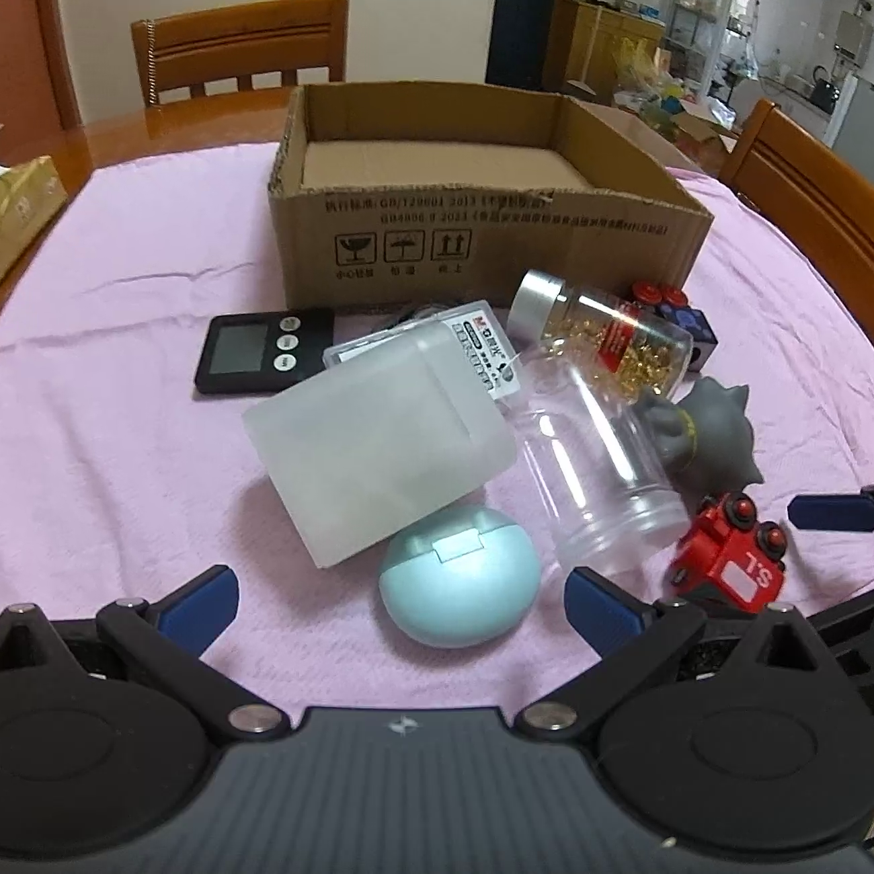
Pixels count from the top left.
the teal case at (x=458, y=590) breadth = 0.058 m
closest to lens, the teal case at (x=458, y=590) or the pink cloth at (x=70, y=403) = the teal case
